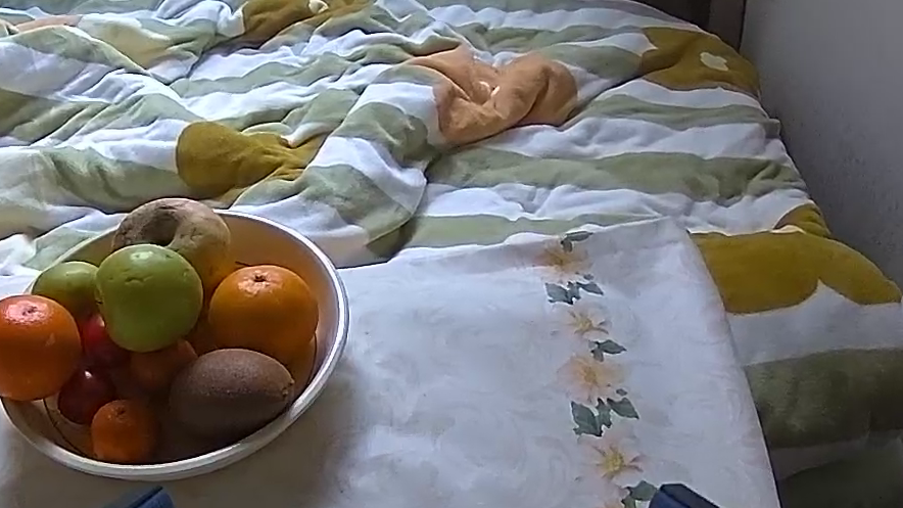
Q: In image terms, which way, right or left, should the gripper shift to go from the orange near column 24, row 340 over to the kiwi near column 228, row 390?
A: right
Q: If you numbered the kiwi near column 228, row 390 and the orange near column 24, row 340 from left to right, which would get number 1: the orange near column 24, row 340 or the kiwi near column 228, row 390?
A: the orange
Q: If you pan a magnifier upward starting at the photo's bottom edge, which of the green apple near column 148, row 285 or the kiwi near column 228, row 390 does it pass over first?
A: the kiwi
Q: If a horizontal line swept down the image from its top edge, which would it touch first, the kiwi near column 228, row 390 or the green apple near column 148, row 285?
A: the green apple
